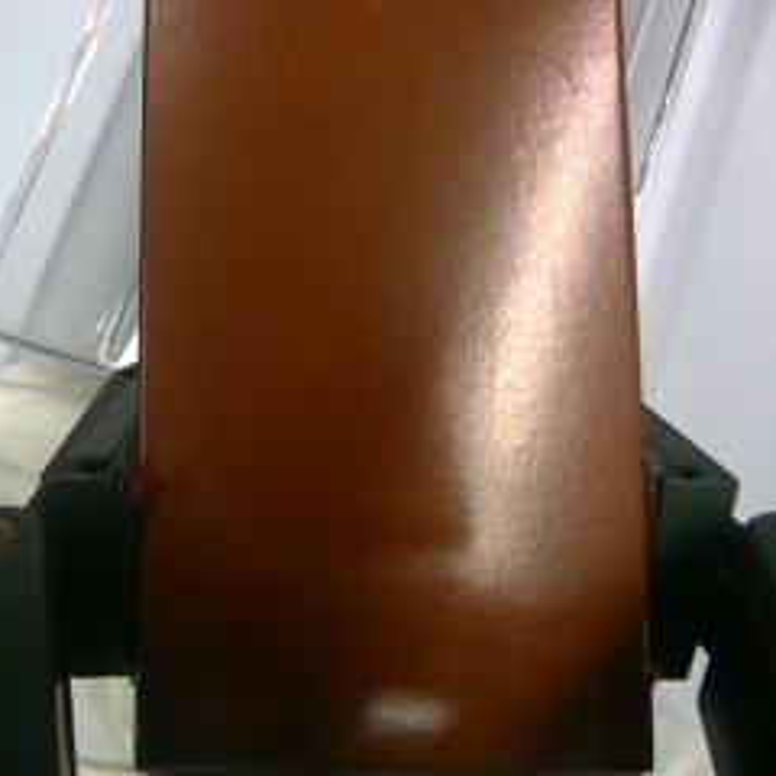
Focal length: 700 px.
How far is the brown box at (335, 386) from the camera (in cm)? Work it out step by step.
Physical size ≈ 5.5 cm
Edges: (143, 386), (638, 386)
Size in pixels = 638 − 143 = 495 px
Distance from the camera = focal length × physical size ÷ size in pixels = 700 × 5.5 ÷ 495 = 7.8 cm
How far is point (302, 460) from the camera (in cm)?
7.8
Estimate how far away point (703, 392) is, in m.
0.23
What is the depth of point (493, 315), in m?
0.08
